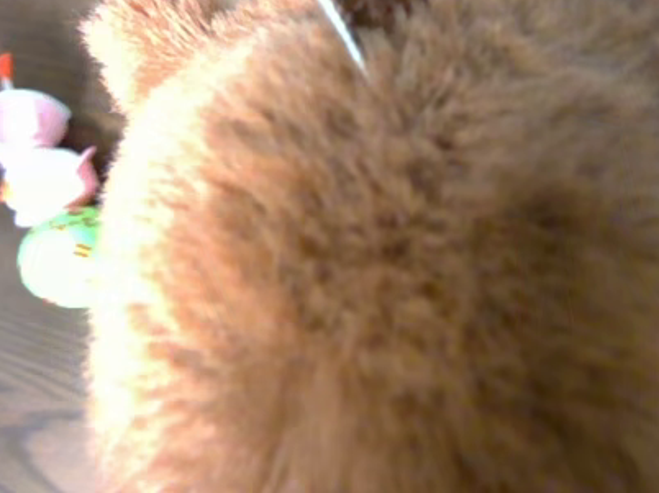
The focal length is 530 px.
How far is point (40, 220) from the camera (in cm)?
35.0
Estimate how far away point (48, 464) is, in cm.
38.5
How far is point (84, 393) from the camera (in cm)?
38.4
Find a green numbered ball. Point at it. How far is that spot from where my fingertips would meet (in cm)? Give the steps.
Where the fingertips would meet: at (403, 391), depth ≈ 9.5 cm
Green numbered ball: at (54, 257), depth ≈ 32.8 cm
Ahead = object depth − fingertip depth = 32.8 − 9.5 = 23.3 cm
Right of the fingertips ≈ -21.8 cm
Down from the fingertips ≈ 0.4 cm
Straight-line distance = √(ahead² + right² + down²) = √(23.3² + (-21.8)² + 0.4²) = 31.9 cm
